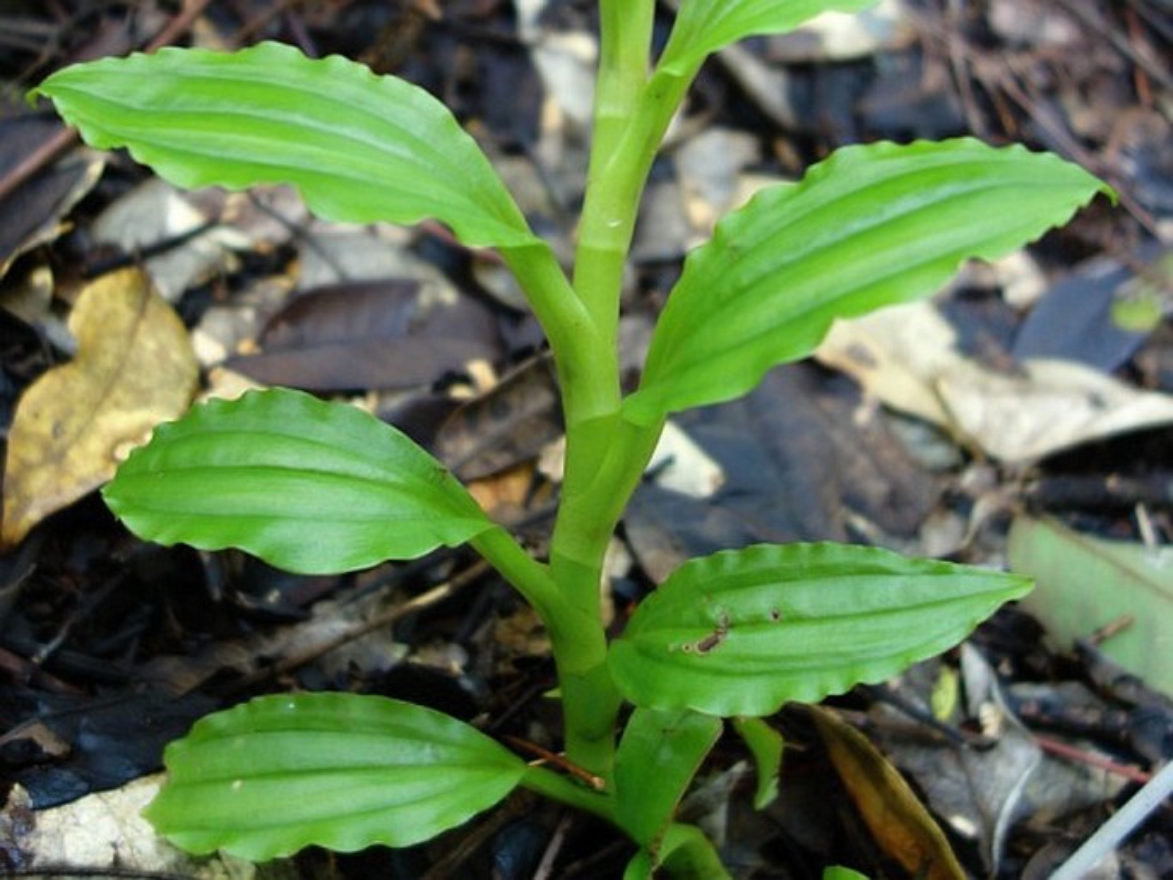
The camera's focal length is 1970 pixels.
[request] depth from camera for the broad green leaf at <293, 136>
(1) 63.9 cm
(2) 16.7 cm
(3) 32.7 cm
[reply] 3
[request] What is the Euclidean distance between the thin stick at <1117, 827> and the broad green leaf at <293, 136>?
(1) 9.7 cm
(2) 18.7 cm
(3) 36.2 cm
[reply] 2
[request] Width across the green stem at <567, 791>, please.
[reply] 0.4 cm.
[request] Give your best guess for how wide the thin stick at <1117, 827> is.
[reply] 0.4 cm.
